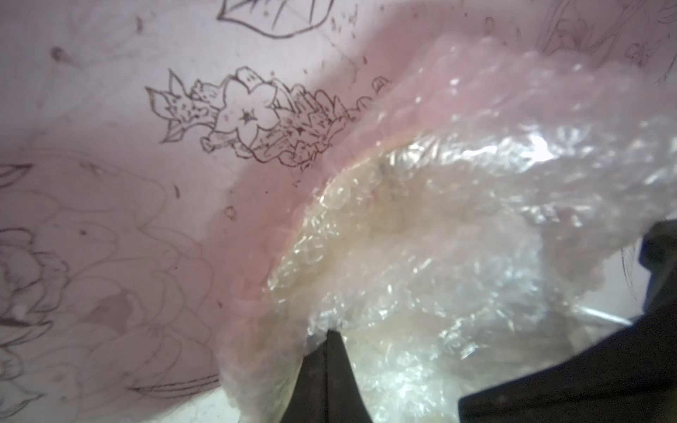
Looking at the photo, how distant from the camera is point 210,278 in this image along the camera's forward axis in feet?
0.272

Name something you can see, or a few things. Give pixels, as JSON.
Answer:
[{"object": "bubble wrap", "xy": [457, 256]}, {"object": "cream plate", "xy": [366, 227]}]

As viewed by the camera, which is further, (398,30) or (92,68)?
(398,30)

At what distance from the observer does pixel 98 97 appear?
0.063 metres

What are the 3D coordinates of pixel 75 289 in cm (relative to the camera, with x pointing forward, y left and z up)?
(6.9, 7.4, -2.3)

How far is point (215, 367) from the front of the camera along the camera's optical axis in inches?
3.55

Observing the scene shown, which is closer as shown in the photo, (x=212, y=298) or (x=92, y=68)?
(x=92, y=68)

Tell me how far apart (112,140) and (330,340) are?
0.088 metres

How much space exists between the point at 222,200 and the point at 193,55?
4.0 cm

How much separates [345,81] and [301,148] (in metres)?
0.028

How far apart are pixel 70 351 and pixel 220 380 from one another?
1.86 inches

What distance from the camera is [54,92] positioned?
0.059 metres

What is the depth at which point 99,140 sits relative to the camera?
0.065 m

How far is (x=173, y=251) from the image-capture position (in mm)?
77

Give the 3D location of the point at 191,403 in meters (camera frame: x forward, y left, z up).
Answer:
(0.089, 0.052, -0.069)

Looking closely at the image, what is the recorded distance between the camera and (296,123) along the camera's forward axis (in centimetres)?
8.3

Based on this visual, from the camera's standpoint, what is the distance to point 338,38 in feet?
0.268

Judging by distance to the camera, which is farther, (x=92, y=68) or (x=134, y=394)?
(x=134, y=394)
